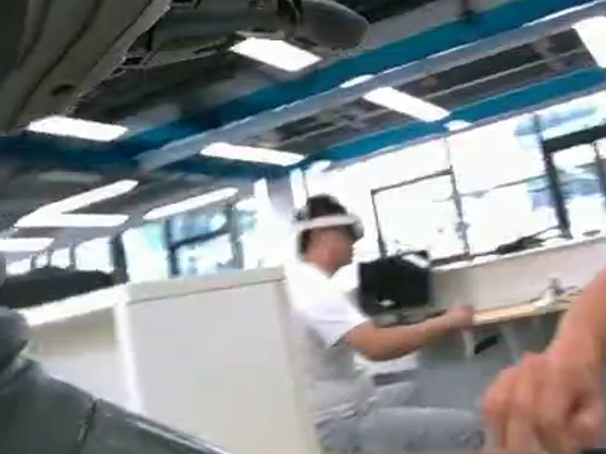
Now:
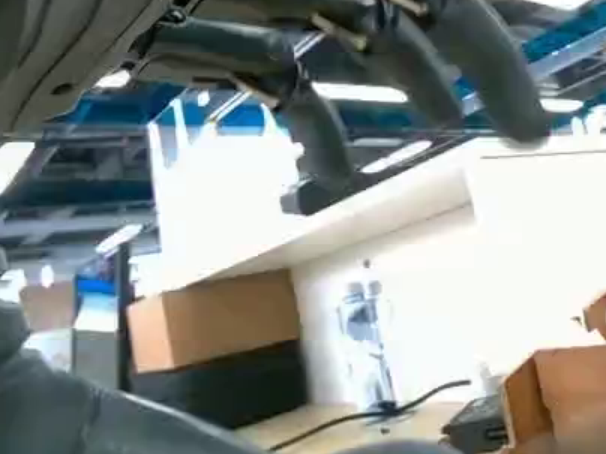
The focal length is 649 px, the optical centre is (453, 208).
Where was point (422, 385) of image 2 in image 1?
out of view
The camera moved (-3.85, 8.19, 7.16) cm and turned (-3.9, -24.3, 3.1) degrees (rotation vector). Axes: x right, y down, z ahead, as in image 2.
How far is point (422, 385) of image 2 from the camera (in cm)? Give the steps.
In image 1: out of view, so can't triangulate
Depth by eye ≈ 78.6 cm
